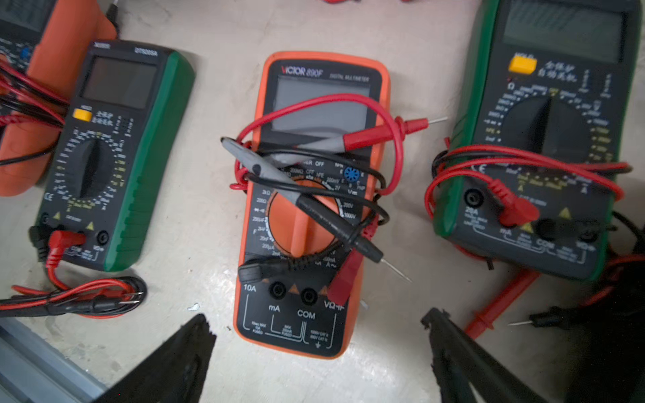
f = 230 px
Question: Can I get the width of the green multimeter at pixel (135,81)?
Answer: 8.4 centimeters

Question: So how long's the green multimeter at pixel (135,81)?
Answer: 16.8 centimeters

